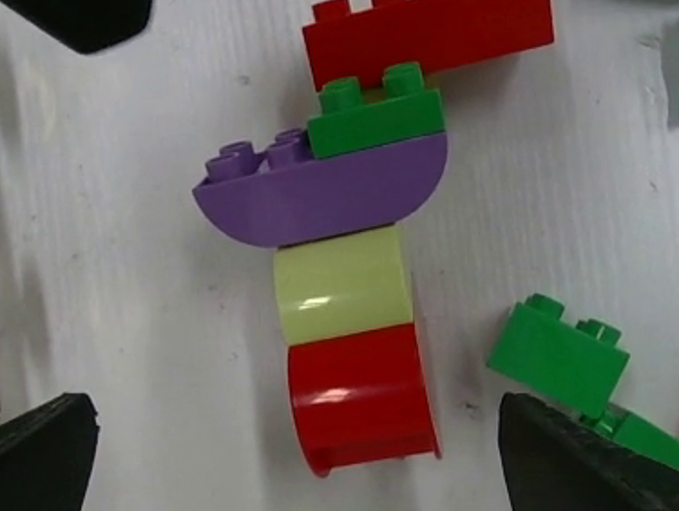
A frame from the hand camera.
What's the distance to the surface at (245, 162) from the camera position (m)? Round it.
0.18 meters

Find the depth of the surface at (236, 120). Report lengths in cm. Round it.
24 centimeters

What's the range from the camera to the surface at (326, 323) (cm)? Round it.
17 centimeters

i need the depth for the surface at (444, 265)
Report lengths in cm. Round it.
22 centimeters

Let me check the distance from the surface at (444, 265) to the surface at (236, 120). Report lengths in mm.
83 millimeters

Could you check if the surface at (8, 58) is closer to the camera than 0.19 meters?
No

